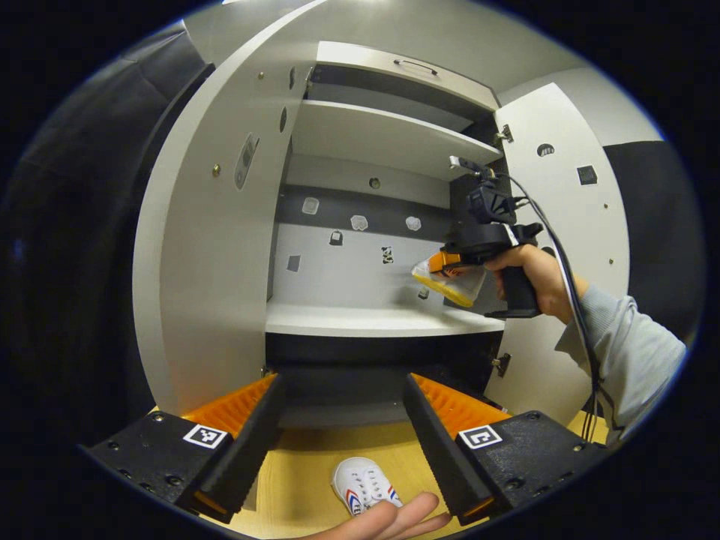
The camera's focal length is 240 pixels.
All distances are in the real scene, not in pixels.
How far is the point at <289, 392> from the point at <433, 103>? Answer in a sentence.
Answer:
The distance from the point at <289, 392> to the point at <433, 103> is 84.5 cm.
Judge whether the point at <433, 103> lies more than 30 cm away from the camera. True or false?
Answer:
True.
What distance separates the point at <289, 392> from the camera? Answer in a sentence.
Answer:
In camera coordinates, the point at <289, 392> has a depth of 39.2 cm.
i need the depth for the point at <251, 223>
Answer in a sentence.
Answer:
From the lens, the point at <251, 223> is about 18.9 cm away.
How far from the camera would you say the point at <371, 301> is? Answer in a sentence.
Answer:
The camera's distance to the point at <371, 301> comes out to 62.3 cm.
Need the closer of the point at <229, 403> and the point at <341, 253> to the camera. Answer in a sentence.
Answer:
Looking at the point at <229, 403> and the point at <341, 253>, what sits nearer the lens is the point at <229, 403>.
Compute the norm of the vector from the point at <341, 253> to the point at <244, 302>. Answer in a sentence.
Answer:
Measured in 3D, the distance from the point at <341, 253> to the point at <244, 302> is 42.1 cm.
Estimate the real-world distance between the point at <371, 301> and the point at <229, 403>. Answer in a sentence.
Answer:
The vector from the point at <371, 301> to the point at <229, 403> has a length of 54.1 cm.
